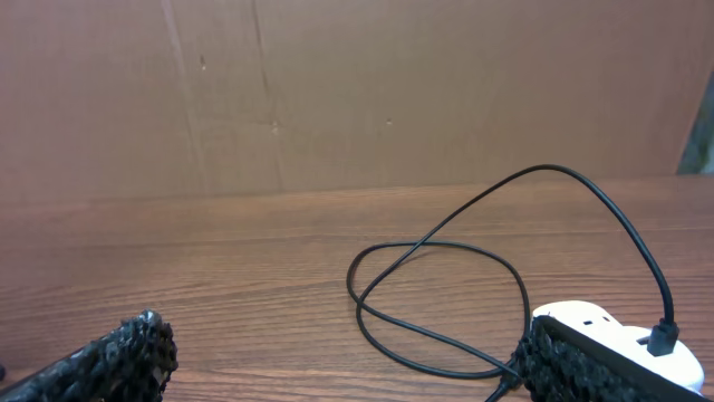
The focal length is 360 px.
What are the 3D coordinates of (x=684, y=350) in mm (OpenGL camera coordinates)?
(209, -95, -227)

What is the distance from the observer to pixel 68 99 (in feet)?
2.007

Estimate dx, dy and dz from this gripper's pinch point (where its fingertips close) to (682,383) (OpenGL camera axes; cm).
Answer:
(19.4, -7.4, -11.8)

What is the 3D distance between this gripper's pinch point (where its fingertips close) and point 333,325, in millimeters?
268

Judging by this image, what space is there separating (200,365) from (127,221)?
37.7cm

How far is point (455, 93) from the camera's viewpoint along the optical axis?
56.6 cm

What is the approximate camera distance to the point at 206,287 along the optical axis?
16.35 inches

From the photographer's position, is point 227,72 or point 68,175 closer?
point 227,72

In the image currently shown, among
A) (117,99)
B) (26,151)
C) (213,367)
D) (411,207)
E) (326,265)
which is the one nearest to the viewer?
(213,367)

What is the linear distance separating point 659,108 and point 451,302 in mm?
485

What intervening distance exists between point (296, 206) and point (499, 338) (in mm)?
370

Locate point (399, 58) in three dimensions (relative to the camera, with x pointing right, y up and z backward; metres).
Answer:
(0.071, 0.214, -0.551)

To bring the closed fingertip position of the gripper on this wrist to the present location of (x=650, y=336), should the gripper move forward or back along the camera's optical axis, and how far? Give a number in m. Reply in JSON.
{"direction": "forward", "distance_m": 0.130}

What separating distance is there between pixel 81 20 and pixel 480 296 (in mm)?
698

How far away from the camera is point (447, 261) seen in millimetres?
424

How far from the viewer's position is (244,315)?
1.213 ft

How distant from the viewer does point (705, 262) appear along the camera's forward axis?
1.270 feet

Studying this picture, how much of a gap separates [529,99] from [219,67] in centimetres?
49.2

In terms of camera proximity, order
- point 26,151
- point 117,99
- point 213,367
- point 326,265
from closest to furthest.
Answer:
point 213,367, point 326,265, point 117,99, point 26,151

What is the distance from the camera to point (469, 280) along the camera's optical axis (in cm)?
39.0

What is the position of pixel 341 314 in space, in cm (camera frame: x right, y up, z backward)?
(-1.2, -11.5, -36.1)

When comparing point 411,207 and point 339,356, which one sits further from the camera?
point 411,207

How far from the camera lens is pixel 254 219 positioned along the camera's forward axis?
0.562 meters

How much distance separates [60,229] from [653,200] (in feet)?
2.999

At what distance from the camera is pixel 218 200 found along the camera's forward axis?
2.101 feet

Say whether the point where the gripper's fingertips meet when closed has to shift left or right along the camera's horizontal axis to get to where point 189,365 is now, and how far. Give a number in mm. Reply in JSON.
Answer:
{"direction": "left", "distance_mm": 145}
